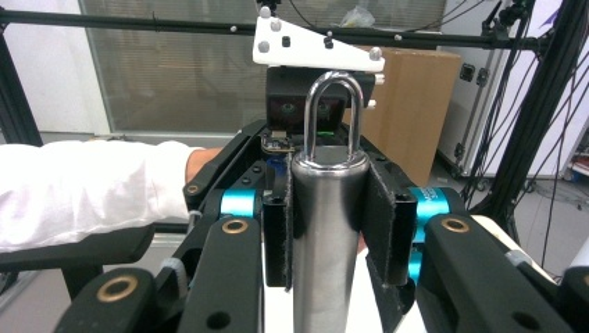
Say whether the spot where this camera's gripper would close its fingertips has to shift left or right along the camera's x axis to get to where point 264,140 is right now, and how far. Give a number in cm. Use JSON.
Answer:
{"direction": "left", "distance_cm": 2.6}

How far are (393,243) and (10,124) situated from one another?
1.452 m

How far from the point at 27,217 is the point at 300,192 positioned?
0.333 meters

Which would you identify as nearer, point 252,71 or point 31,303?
point 31,303

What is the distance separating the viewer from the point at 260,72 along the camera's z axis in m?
2.477

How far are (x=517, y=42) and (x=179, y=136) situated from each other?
2409 millimetres

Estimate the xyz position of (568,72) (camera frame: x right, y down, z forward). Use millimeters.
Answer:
(1000, -340, 1096)

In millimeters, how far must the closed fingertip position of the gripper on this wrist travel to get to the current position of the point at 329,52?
72

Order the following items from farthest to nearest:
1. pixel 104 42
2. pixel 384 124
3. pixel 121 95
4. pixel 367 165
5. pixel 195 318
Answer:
pixel 121 95, pixel 104 42, pixel 384 124, pixel 367 165, pixel 195 318

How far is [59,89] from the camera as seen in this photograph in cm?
248.8

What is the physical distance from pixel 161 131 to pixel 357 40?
208.2 cm

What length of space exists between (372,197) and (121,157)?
0.962ft

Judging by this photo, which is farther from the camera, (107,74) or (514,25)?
(107,74)

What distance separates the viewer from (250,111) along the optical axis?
2623 mm

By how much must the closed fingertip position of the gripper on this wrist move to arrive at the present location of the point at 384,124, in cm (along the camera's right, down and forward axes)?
(55.7, -27.1, 180.0)

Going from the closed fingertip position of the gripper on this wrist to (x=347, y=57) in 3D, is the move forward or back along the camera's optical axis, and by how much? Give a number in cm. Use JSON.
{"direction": "forward", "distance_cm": 3.5}

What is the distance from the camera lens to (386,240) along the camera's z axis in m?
0.079

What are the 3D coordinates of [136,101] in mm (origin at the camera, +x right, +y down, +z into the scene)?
(-1338, -543, 2549)

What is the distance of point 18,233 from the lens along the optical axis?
0.965 ft

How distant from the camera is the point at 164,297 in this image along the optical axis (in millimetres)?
61

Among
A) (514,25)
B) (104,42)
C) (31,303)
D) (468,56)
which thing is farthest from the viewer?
(104,42)

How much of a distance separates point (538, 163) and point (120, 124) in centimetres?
331.7

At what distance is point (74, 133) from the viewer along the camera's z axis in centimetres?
265.0

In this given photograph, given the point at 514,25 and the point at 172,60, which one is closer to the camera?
the point at 514,25

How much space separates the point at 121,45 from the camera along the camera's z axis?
234.2 cm

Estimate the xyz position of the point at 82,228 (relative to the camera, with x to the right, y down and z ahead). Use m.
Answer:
(-0.222, 0.065, 0.314)

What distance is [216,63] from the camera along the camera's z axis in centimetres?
242.6
